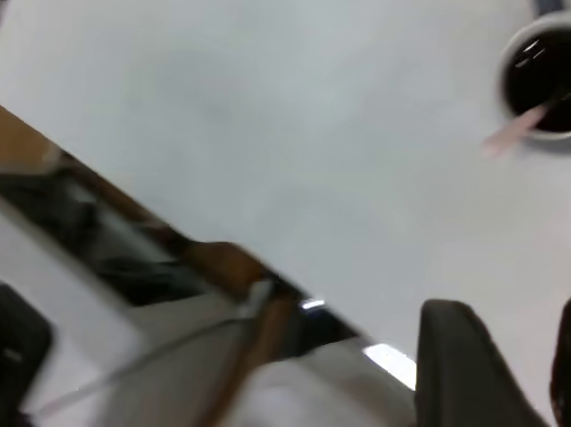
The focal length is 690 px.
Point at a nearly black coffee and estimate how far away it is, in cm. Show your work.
Position in the image: (559, 60)
Endpoints: (554, 30), (554, 132)
Size in the image = 132 - 30 = 102 px
Actual size ~ 7.0 cm
Distance from the camera = focal length * actual size / size in the image = 690 * 7.0 / 102 = 47.4 cm
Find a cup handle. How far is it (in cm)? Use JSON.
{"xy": [549, 1], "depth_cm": 51.2}
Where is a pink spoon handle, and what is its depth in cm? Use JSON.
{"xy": [523, 120], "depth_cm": 48.2}
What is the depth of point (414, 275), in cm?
57.0
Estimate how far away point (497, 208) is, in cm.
53.6
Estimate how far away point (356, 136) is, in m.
0.60
